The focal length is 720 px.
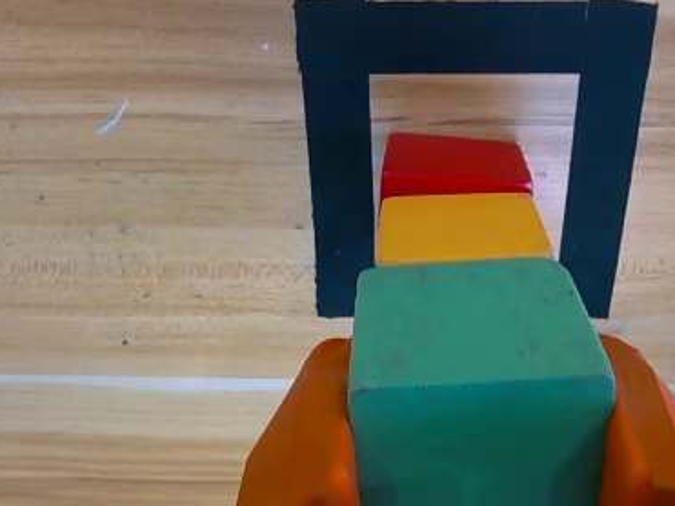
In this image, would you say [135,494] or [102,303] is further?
[135,494]

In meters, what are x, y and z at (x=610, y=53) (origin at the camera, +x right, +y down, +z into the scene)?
(0.079, -0.058, 0.206)

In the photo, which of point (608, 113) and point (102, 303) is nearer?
point (608, 113)

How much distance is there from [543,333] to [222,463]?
0.204 m

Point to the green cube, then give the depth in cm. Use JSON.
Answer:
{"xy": [472, 372], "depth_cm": 10.9}

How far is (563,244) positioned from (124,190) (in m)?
0.144

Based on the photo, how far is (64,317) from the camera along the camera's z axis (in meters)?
0.267

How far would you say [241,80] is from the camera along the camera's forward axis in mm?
224

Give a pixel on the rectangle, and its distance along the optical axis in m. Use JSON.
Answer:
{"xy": [610, 115], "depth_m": 0.213}

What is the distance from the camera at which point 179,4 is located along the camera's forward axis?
0.217 meters

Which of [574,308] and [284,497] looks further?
[574,308]

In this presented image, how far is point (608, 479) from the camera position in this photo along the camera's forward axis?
4.30 inches

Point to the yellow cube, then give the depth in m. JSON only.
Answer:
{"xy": [464, 226], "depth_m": 0.159}

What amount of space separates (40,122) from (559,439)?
0.193 m

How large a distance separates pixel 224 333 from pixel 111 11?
0.358ft

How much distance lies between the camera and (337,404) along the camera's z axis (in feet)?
0.381

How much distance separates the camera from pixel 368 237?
0.788ft

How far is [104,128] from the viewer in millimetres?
236

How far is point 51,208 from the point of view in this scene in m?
0.250

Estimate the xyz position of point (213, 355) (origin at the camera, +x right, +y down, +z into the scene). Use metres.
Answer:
(-0.045, 0.038, 0.267)
